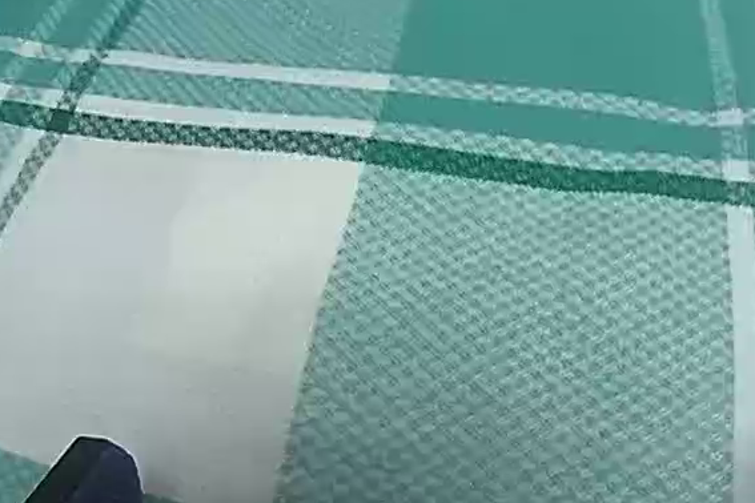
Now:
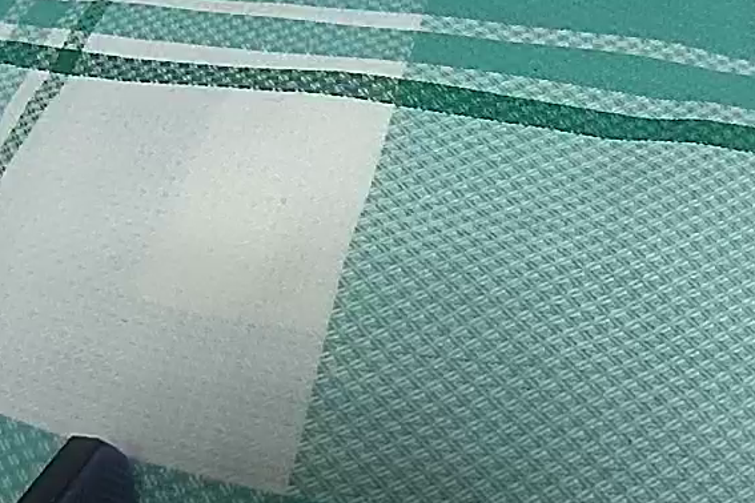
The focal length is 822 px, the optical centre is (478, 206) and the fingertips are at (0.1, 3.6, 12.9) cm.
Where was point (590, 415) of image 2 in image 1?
[541, 449]
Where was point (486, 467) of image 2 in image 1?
[447, 498]
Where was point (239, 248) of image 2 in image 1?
[222, 299]
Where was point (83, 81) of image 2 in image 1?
[76, 140]
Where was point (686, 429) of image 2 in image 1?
[629, 460]
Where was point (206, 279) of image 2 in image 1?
[192, 329]
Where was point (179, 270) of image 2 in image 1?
[167, 321]
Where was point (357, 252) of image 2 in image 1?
[329, 302]
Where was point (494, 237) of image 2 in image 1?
[455, 287]
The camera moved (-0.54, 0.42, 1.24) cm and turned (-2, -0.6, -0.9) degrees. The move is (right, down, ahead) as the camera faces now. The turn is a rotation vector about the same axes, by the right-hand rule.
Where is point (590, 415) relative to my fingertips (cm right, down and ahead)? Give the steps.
In image 1: (541, 449)
Lens distortion: small
With the camera's turn undone = (541, 449) rotated by (2, 0.6, 0.9) degrees = (545, 419)
Disparity in x = 545 - 590 = -45 px
Pixels from centre = 545 - 478 = 67 px
Depth = (focal length * move right - pixels from centre * move ahead) / disparity = (822 * (-0.54) - 67 * 1.24) / (-45) = (-443.88 - 83.08) / (-45) = -526.96 / (-45) = 11.7 cm
Right of the camera = (x - centre x) * depth / focal length = (590 - 478) * 11.7 / 822 = 1.6 cm
Down from the camera = (y - centre y) * depth / focal length = (415 - 206) * 11.7 / 822 = 3.0 cm
Offset = (right, down, depth) - fingertips = (1.6, 3.0, 11.7) - (0.1, 3.6, 12.9) = (1.5, -0.6, -1.2) cm
Is that point where the fingertips would close? yes
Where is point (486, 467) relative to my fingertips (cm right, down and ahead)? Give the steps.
In image 1: (447, 498)
Lens distortion: small
With the camera's turn undone = (447, 498) rotated by (2, 0.6, 0.9) degrees = (452, 466)
Disparity in x = 452 - 486 = -34 px
Pixels from centre = 452 - 478 = -26 px
Depth = (focal length * move right - pixels from centre * move ahead) / disparity = (822 * (-0.54) - (-26) * 1.24) / (-34) = (-443.88 - (-32.24)) / (-34) = -411.64 / (-34) = 12.1 cm
Right of the camera: about 0.1 cm
Down from the camera: about 4.0 cm
Offset = (right, down, depth) - fingertips = (0.1, 4.0, 12.1) - (0.1, 3.6, 12.9) = (0.0, 0.4, -0.8) cm
Is that point where the fingertips would close? yes
